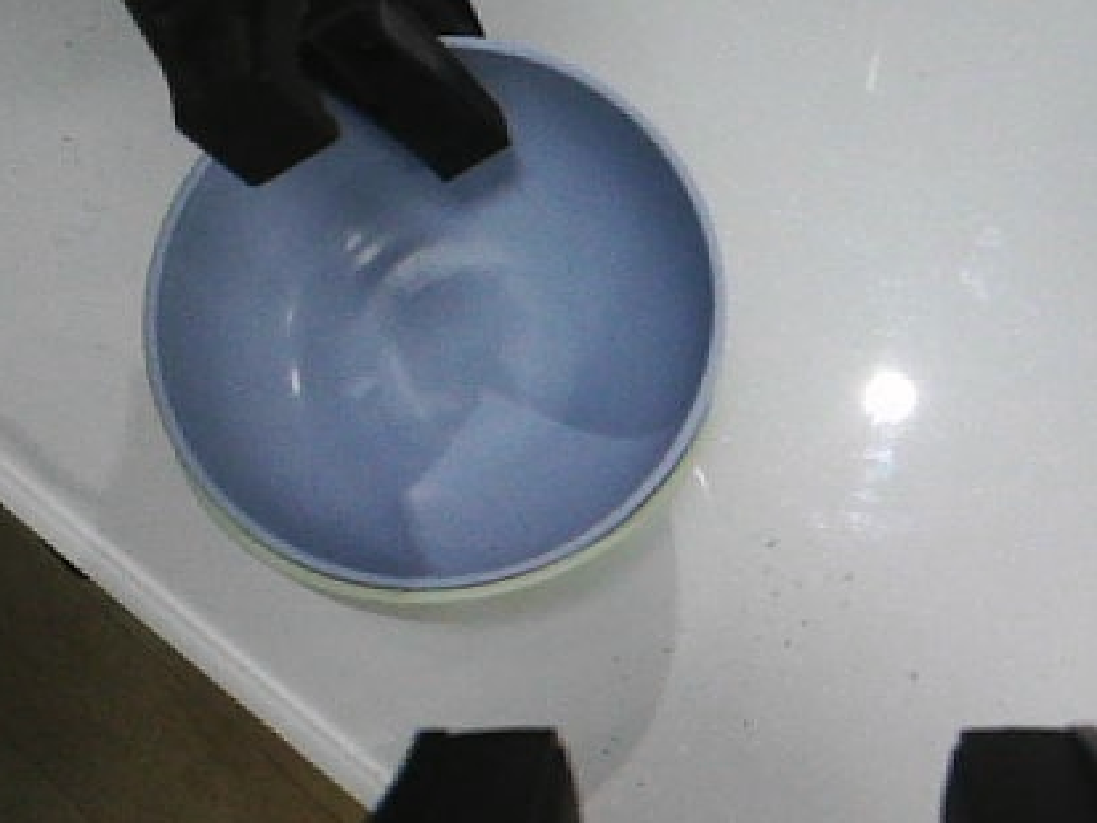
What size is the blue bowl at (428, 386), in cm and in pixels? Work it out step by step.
Real size: about 13.5 cm
Edge pixels: (182, 458), (701, 214)
Apparent size = sqrt((701 - 182)^2 + (458 - 214)^2) = 573 px
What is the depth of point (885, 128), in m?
0.442
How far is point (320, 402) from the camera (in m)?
0.346
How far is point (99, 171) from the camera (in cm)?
42.3
